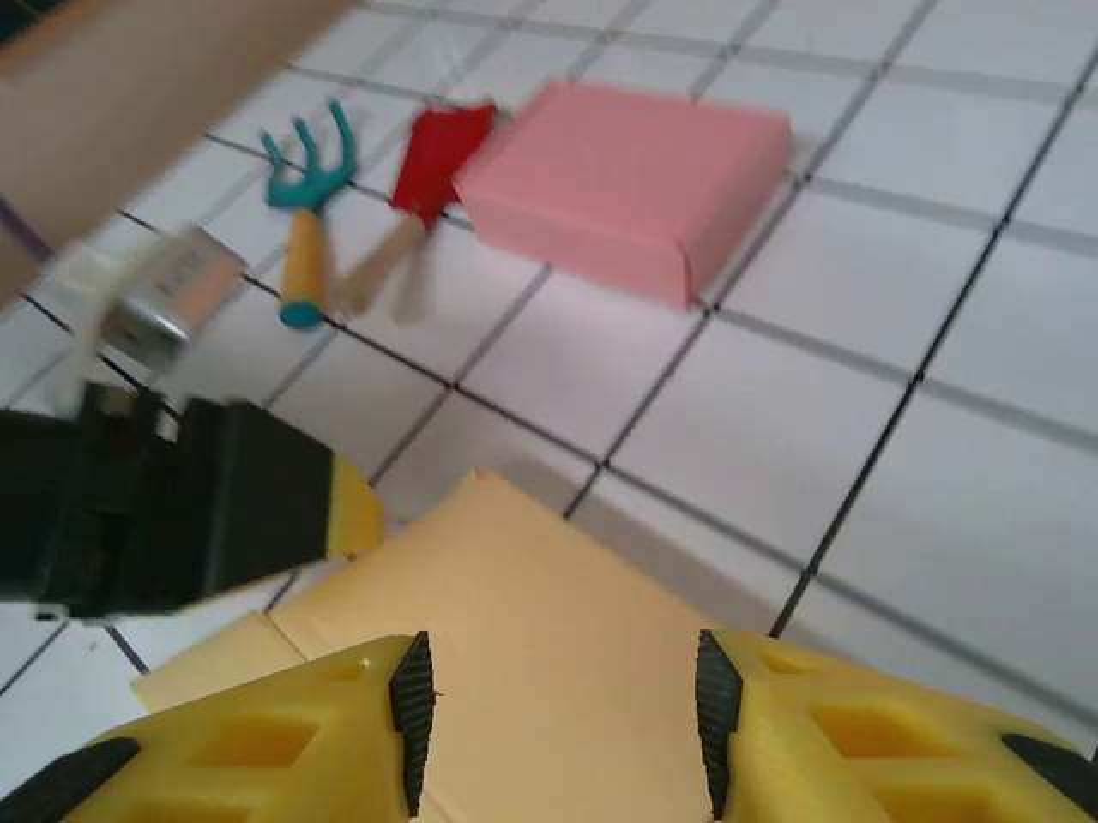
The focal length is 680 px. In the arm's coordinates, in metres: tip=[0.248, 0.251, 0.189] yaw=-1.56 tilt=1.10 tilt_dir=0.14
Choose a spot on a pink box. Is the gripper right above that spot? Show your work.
Pink box: at (635, 189)
Spot straight below the gripper: (688, 798)
Offset right in the picture ≈ 0.011 m, after correcting for the viewing angle (in raw pixels, the point is left of the landing spot)
Offset up in the picture ≈ 0.269 m
Picture right, in the arm's axes = (cos(yaw), sin(yaw)) = (cos(-1.56), sin(-1.56)) = (0.011, -1.000)
Picture up, in the arm's axes = (-sin(yaw), cos(yaw)) = (1.000, 0.011)
Move = offset right × picture right + offset up × picture up = 0.011 × (0.011, -1.000) + 0.269 × (1.000, 0.011) = (0.269, -0.008) m
Goal = tip + move = (0.248, 0.251) + (0.269, -0.008) = (0.517, 0.243) m
Distance to move = √(0.269² + (-0.008)²) = 0.269 m
Lined up (within 0.02 m)? 0.269 ≥ 0.02, so no
